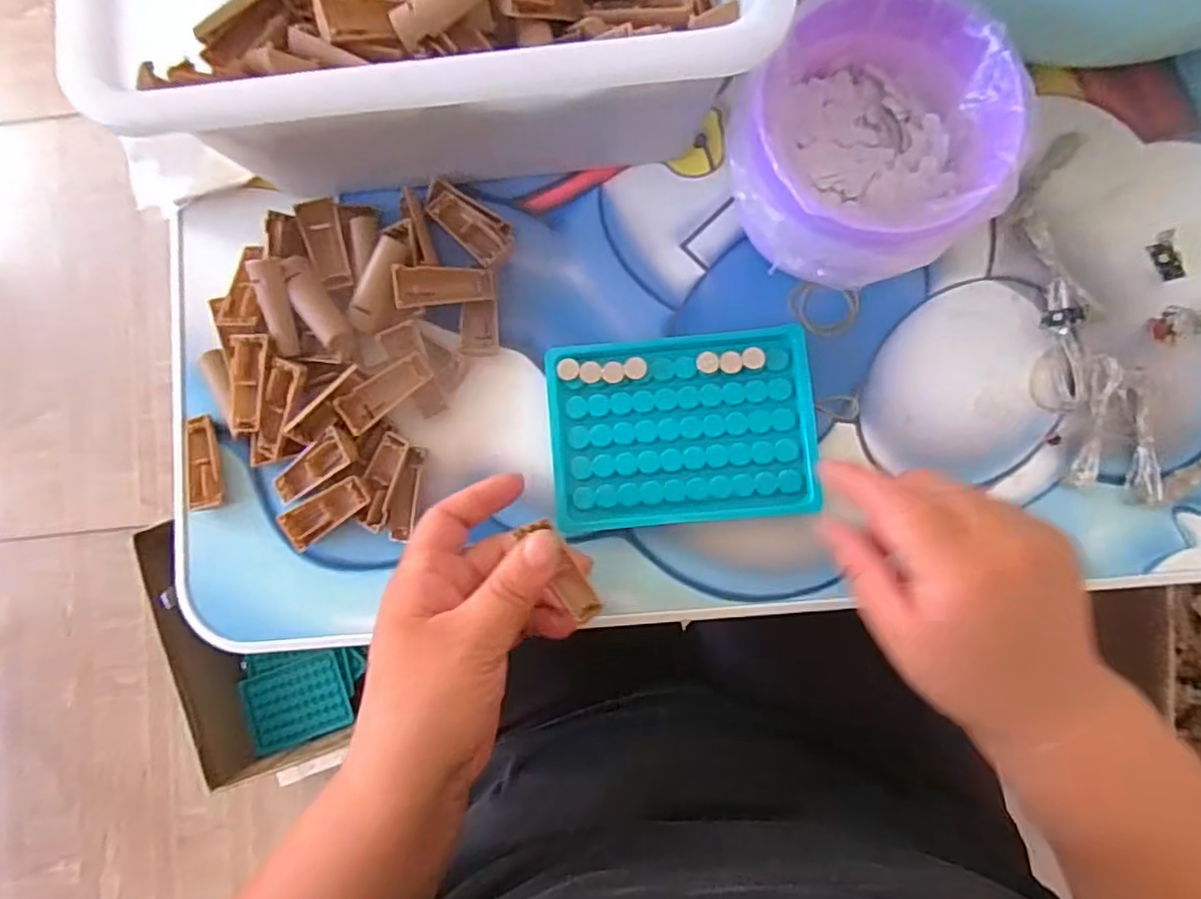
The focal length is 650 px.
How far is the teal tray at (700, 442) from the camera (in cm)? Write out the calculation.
Opposite edges: (551, 444), (815, 418)
Physical span ≈ 13.5 cm
Span in the image = sqrt((815 - 551)^2 + (444 - 418)^2) = 265 px
Depth = focal length * physical span / span in the image = 650 * 13.5 / 265 = 33.1 cm
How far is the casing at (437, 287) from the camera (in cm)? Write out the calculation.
Opposite edges: (393, 288), (493, 279)
Physical span ≈ 5.2 cm
Span in the image = sqrt((493 - 393)^2 + (288 - 279)^2) = 100 px
Depth = focal length * physical span / span in the image = 650 * 5.2 / 100 = 33.8 cm
